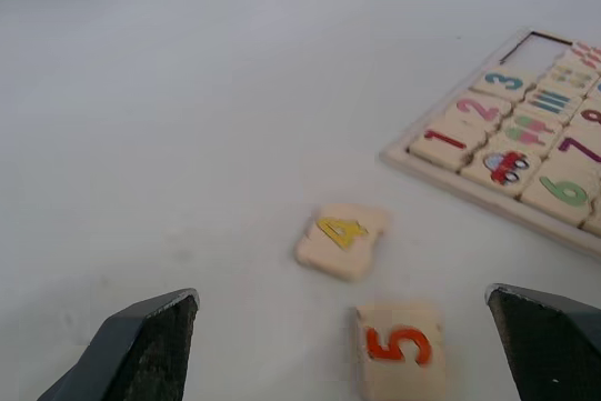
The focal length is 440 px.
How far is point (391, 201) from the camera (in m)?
0.191
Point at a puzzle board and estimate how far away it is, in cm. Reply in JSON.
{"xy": [546, 139], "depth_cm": 21.5}
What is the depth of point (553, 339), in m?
0.077
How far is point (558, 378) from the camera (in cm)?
7.6
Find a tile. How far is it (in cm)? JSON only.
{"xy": [398, 339], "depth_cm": 14.2}
